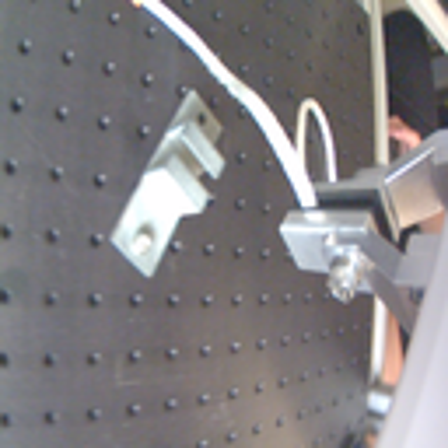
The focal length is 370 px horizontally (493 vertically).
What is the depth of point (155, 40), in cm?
22.0
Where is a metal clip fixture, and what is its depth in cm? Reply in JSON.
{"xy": [169, 190], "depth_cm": 20.6}
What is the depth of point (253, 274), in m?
0.263
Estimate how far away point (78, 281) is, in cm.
19.1
